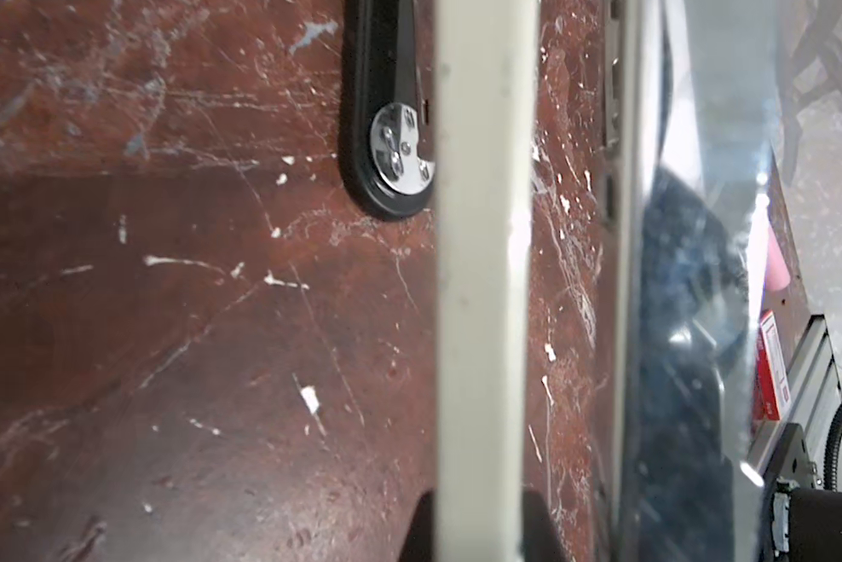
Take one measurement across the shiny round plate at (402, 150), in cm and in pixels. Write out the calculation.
Actual size ~ 2.9 cm
Edges: (387, 105), (411, 195)
Apparent size = sqrt((411 - 387)**2 + (195 - 105)**2) = 93 px
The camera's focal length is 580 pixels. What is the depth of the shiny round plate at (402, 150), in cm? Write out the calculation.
Depth = focal length * actual size / apparent size = 580 * 2.9 / 93 = 18.1 cm
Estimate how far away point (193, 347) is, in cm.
13.9
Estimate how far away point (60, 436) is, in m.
0.117
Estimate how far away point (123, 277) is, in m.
0.131
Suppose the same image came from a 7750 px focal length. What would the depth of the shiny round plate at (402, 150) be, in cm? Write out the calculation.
Depth = focal length * actual size / apparent size = 7750 * 2.9 / 93 = 241.7 cm
